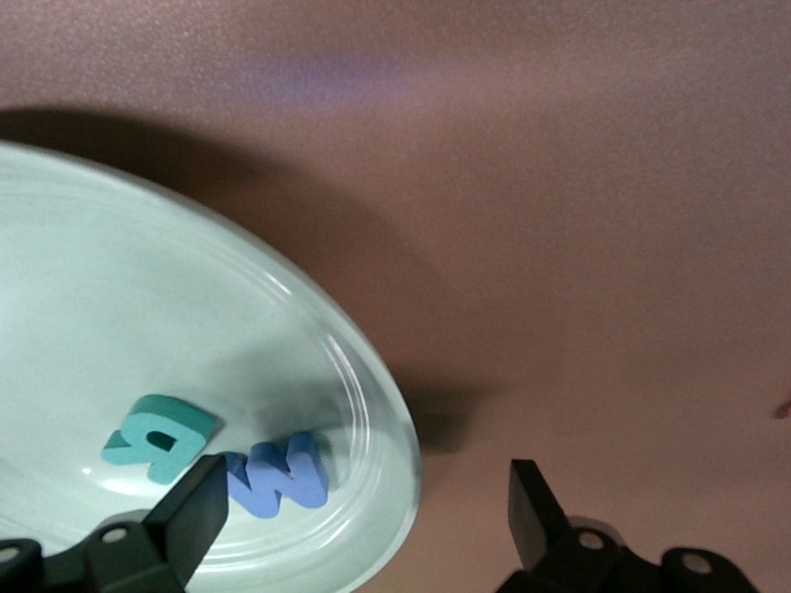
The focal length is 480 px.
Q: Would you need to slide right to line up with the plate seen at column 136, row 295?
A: nope
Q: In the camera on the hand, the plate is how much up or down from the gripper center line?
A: up by 66 mm
